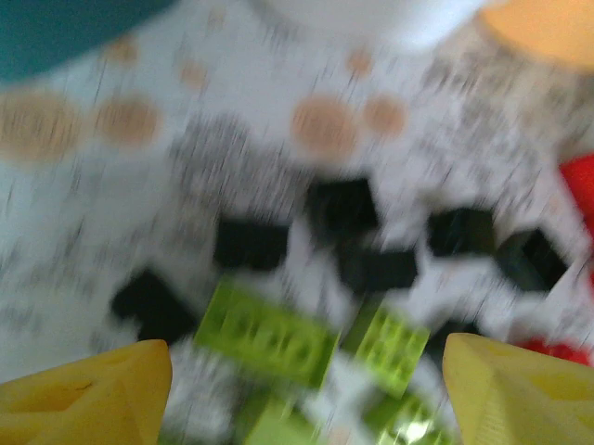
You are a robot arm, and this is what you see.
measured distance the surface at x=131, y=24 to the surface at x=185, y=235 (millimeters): 107
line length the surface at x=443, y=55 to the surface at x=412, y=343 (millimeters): 198
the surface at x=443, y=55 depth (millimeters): 253
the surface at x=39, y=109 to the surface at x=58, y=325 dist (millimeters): 101
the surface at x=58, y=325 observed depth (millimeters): 154
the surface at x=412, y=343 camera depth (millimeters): 179
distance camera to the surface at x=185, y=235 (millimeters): 177
